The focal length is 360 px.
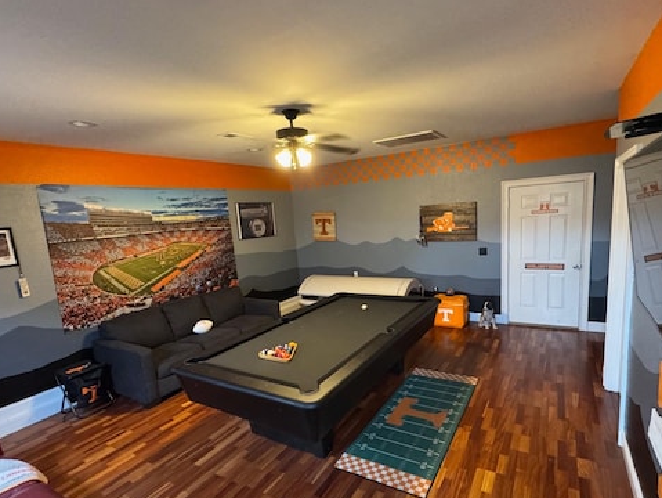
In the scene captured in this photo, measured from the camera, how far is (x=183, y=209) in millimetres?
4787

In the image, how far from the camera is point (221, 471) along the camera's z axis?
245cm

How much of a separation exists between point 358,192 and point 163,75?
3.97 metres

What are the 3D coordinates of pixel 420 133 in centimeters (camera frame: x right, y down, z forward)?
(101, -126, 399)

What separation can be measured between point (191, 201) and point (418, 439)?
3.98 metres

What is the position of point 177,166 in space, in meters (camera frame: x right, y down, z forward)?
(-1.94, -1.03, 4.76)

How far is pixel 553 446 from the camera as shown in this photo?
2.35 m

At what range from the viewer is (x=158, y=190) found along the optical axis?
4.53 metres

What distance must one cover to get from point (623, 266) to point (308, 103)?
8.91 ft

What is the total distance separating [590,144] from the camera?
412 cm

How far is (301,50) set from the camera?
192 cm

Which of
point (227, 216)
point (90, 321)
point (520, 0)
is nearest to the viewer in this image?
point (520, 0)

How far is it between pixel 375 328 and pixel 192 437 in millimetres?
1746

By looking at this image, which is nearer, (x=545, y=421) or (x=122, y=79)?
(x=122, y=79)

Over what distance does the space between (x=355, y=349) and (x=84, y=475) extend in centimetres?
214

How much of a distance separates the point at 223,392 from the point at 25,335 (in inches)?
98.0

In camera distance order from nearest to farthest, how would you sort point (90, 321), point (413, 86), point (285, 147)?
point (413, 86) < point (285, 147) < point (90, 321)

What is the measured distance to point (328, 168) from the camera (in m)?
6.14

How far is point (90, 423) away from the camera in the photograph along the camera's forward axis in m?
3.26

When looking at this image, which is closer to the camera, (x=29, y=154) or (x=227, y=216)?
(x=29, y=154)

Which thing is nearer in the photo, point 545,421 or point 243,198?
point 545,421

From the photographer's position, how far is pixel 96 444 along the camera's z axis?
9.57 feet

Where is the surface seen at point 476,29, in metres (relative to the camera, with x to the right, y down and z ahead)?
(0.72, -1.06, 1.79)
